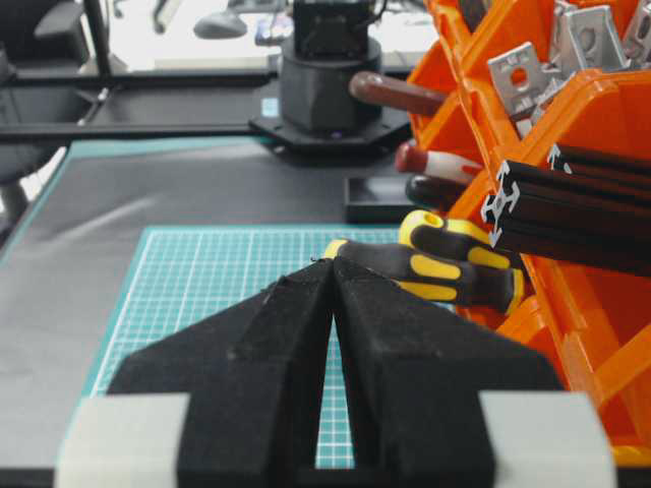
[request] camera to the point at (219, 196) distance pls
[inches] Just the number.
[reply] 26.9
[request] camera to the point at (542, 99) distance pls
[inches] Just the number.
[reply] 11.0
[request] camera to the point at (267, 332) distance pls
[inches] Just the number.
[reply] 3.7
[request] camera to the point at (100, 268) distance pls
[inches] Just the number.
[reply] 23.8
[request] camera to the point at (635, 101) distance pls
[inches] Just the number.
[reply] 8.0
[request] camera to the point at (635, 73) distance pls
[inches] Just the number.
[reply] 8.1
